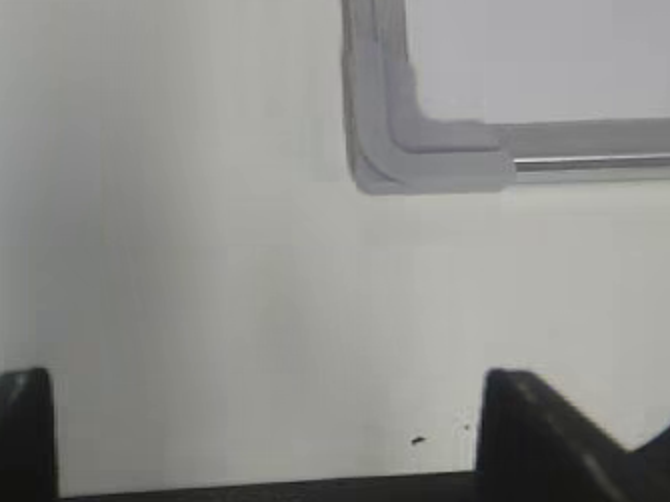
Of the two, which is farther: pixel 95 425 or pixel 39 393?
pixel 95 425

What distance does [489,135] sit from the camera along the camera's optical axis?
1.066ft

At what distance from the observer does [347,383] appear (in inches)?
12.36

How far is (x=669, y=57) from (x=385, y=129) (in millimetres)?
97

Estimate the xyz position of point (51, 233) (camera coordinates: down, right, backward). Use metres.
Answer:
(-0.006, -0.093, -0.316)

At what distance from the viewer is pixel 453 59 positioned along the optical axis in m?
0.331

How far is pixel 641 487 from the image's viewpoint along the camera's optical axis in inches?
3.71

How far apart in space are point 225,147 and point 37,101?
6.6 cm

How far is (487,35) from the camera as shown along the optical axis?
0.333 metres

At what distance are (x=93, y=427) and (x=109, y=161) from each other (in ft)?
0.283

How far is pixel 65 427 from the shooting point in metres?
0.306

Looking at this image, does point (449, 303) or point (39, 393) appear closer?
point (39, 393)

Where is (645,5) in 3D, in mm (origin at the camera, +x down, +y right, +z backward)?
(-82, 102, -337)

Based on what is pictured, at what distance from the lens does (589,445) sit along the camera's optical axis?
0.101m

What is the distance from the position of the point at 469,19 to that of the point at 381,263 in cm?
8.8

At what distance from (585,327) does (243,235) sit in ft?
0.364

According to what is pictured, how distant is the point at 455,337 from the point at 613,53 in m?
0.108

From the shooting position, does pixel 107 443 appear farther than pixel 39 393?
Yes

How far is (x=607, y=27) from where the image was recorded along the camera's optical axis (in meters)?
0.335

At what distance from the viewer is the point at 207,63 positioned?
0.329 m

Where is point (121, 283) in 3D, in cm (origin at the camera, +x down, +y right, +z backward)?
(1.1, -6.9, -31.4)
